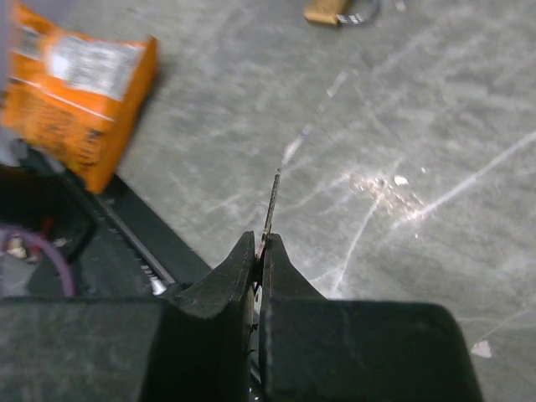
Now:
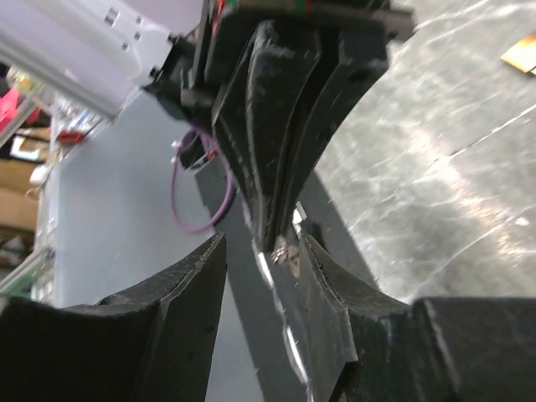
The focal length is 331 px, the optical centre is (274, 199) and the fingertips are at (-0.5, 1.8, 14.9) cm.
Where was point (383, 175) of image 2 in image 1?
[236, 192]
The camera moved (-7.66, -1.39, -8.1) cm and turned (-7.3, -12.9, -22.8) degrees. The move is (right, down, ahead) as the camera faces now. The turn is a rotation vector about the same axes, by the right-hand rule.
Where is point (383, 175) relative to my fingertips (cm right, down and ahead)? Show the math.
Same point in image 1: (236, 192)
Lens distortion: small
With the camera's turn undone = (236, 192) rotated by (7.3, 12.9, 22.8) degrees = (323, 151)
Parallax in x = 323 − 383 = -60 px
Pixels from centre = 323 − 274 = 49 px
Depth = (focal length × move right − pixels from centre × move ahead) / parallax = (331 × (-7.66) − 49 × (-8.1)) / (-60) = (-2535.46 − (-396.9)) / (-60) = -2138.56 / (-60) = 35.6 cm
Right of the camera = (x − centre x) × depth / focal length = (383 − 274) × 35.6 / 331 = 11.7 cm
Down from the camera = (y − centre y) × depth / focal length = (175 − 199) × 35.6 / 331 = -2.6 cm
Offset = (right, down, depth) − fingertips = (11.7, -2.6, 35.6) − (-0.5, 1.8, 14.9) = (12.2, -4.4, 20.7) cm
If I closed now, would that point be between the fingertips? no
